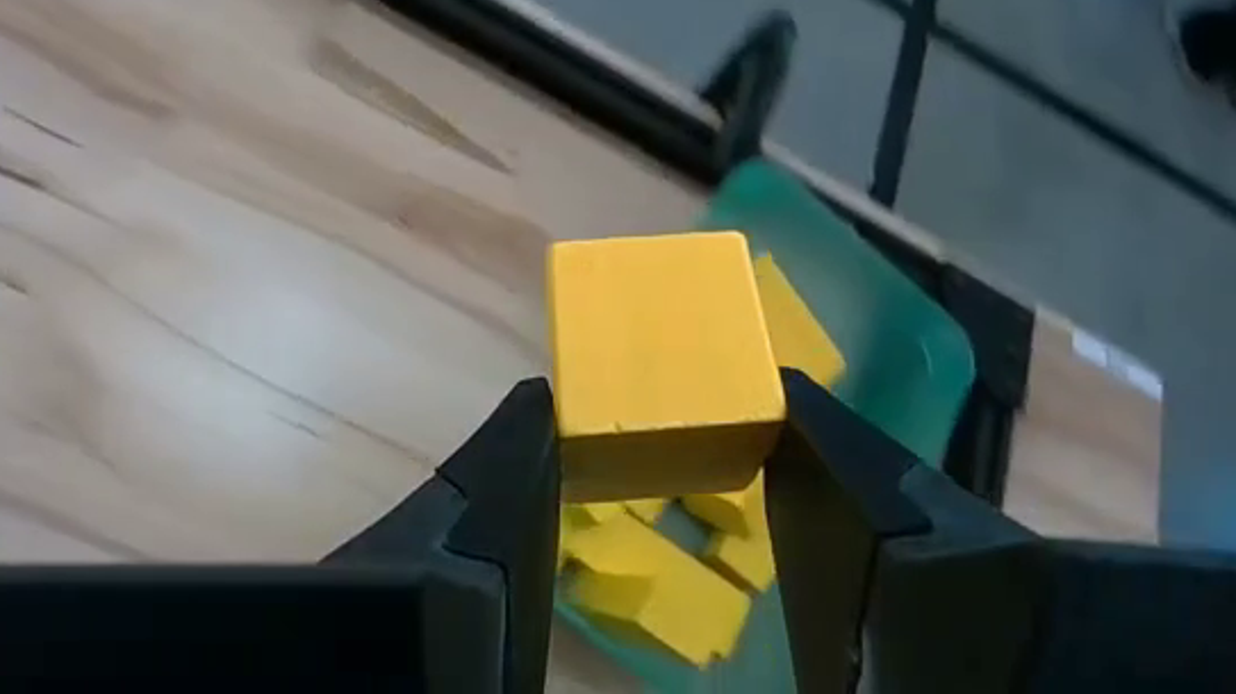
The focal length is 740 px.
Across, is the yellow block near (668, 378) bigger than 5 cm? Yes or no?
No

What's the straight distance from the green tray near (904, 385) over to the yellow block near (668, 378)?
Around 25.6 cm, point to point.

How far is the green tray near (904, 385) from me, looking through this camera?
About 31.3 cm from the camera.

